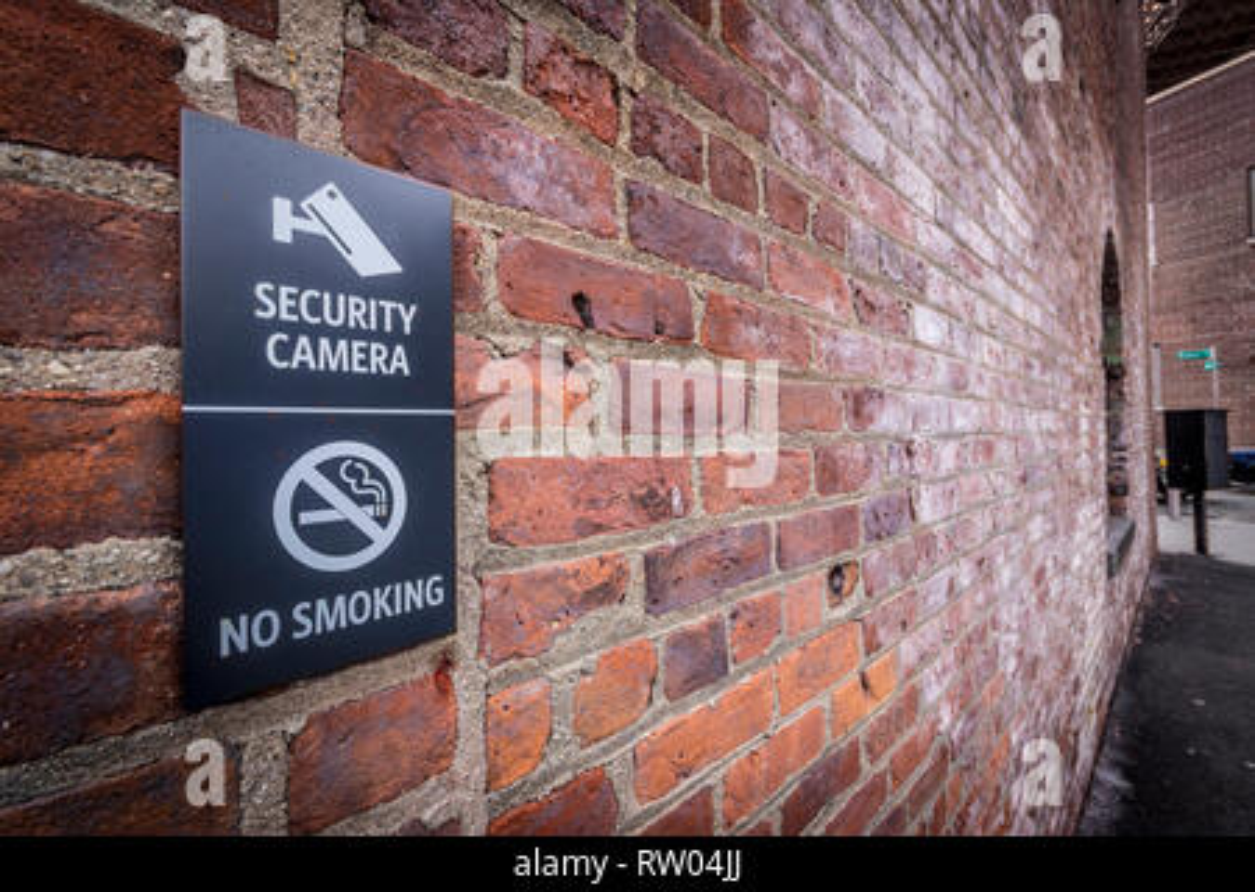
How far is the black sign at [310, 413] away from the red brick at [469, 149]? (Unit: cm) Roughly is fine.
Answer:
17
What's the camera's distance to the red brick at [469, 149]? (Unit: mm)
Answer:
402
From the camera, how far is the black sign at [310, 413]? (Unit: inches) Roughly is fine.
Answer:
13
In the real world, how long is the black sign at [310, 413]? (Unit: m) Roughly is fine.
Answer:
0.23
